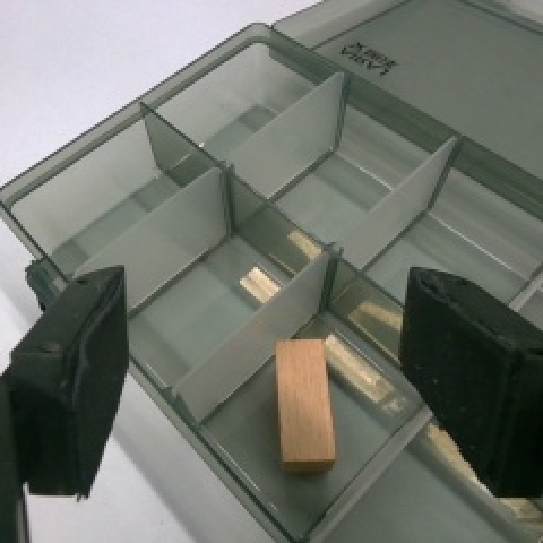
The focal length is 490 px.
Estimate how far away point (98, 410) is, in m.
0.077
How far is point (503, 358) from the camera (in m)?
0.068
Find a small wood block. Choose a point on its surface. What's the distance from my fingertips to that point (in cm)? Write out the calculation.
Where the fingertips would meet: pixel (262, 299), depth ~ 11.2 cm
Small wood block: pixel (306, 419), depth ~ 13.8 cm
Ahead = object depth - fingertip depth = 13.8 - 11.2 = 2.6 cm
Right of the fingertips ~ 1.5 cm
Down from the fingertips ~ 3.5 cm
Straight-line distance = sqrt(ahead**2 + right**2 + down**2) = sqrt(2.6**2 + 1.5**2 + 3.5**2) = 4.6 cm
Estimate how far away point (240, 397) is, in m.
0.167
